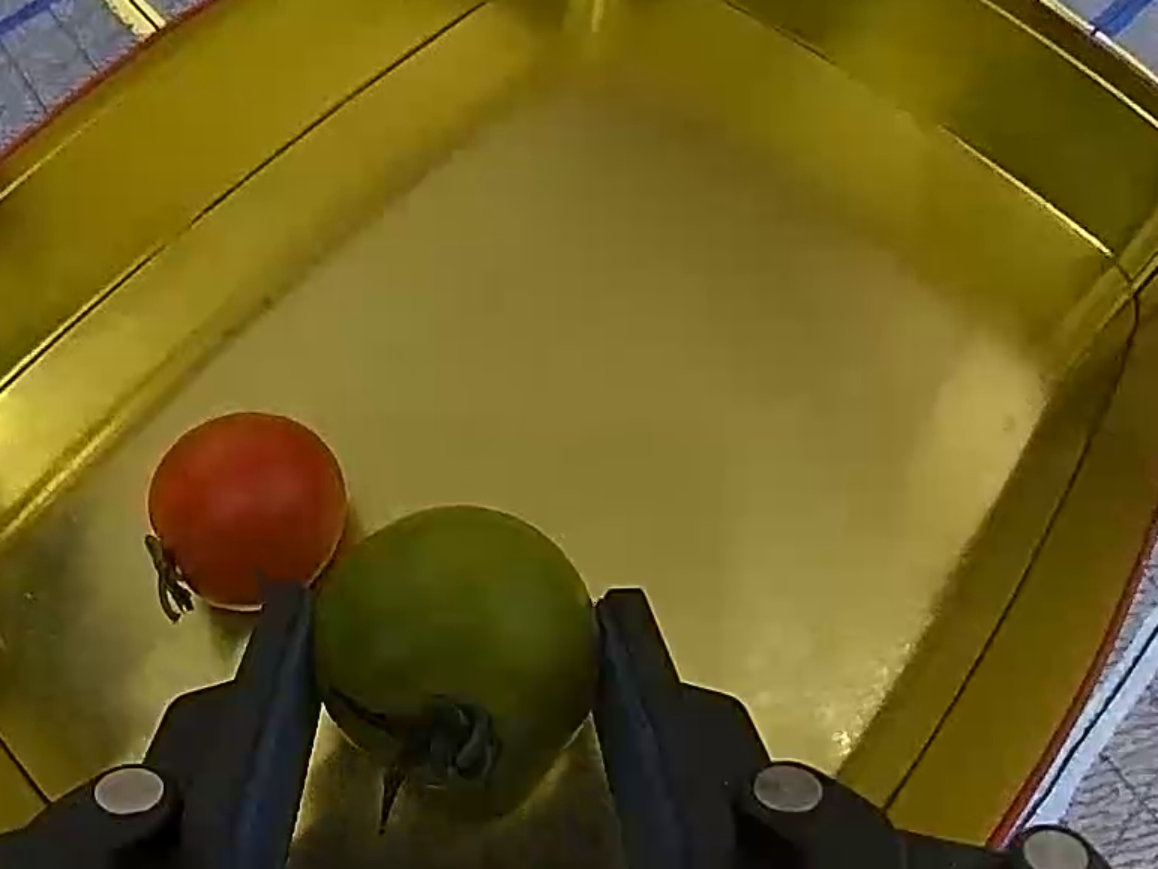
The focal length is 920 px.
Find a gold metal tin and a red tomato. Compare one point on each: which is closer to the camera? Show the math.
Gold metal tin: pixel (1134, 201), depth ≈ 16.0 cm
Red tomato: pixel (249, 509), depth ≈ 13.3 cm
Comparison: 13.3 < 16.0
Closer: red tomato
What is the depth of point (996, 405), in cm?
16.2
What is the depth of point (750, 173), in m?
0.192
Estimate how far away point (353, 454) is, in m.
0.165
